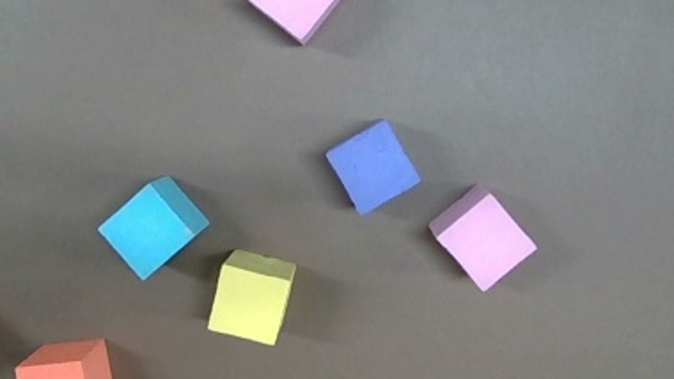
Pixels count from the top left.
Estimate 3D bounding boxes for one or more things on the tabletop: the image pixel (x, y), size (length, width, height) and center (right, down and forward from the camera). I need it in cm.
1. yellow cube: [252, 293]; [6.8, 6.1, 6.2]; [-7.1, 8.9, 61.1] cm

